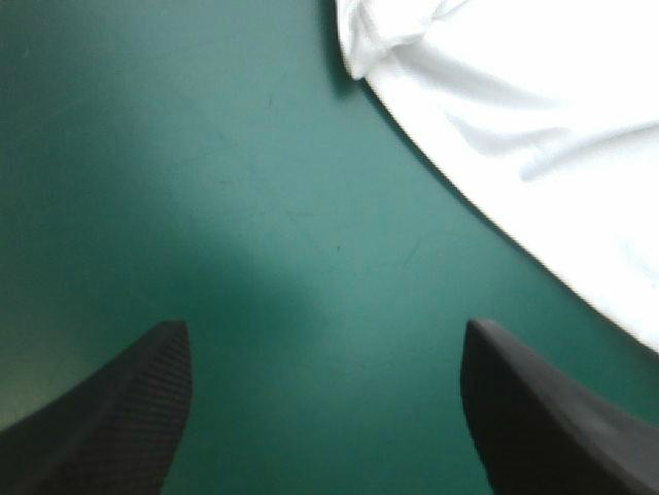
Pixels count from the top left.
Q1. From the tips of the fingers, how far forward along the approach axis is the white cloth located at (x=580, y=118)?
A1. Roughly 18.8 centimetres.

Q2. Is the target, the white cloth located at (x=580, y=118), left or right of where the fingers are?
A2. Right.

